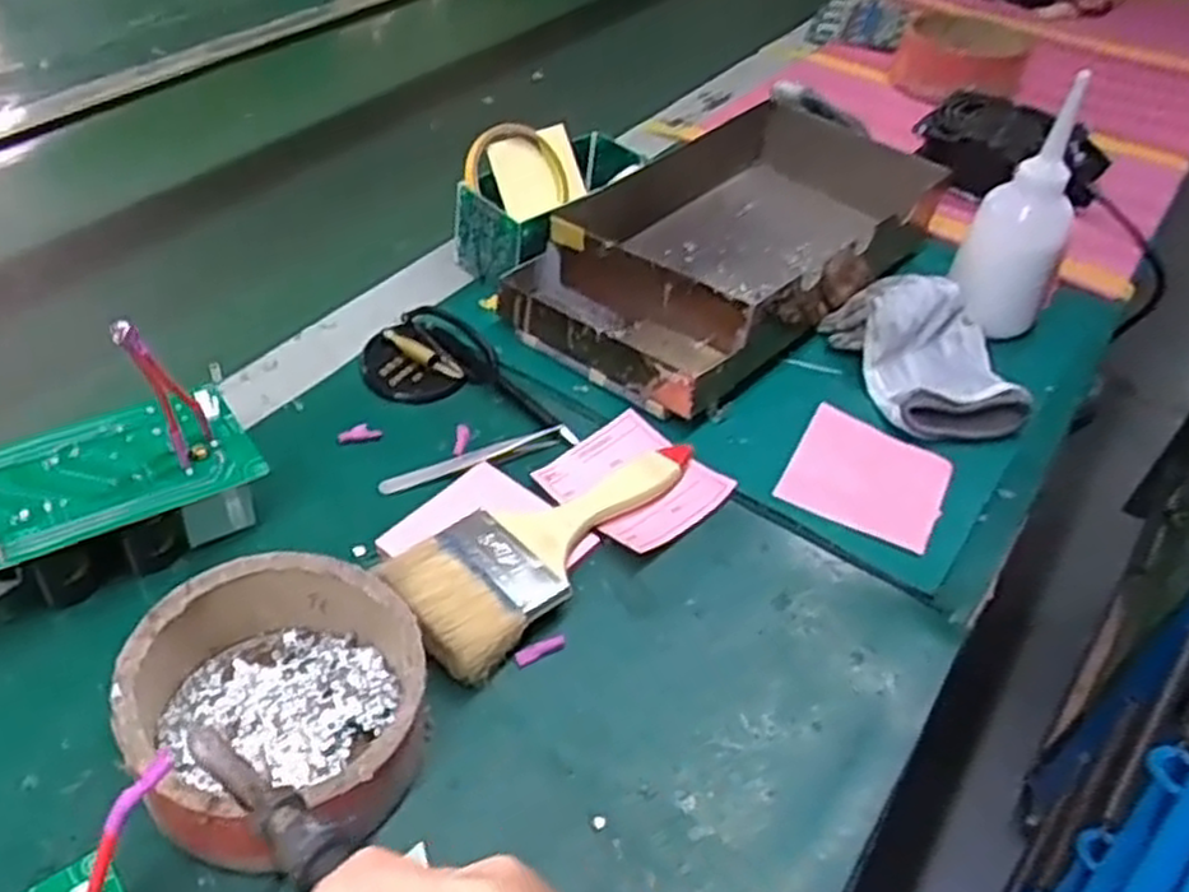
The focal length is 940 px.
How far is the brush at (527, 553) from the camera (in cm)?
49.9
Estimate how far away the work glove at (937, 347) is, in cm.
61.6
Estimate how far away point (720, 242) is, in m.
0.650
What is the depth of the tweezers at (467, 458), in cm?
55.0
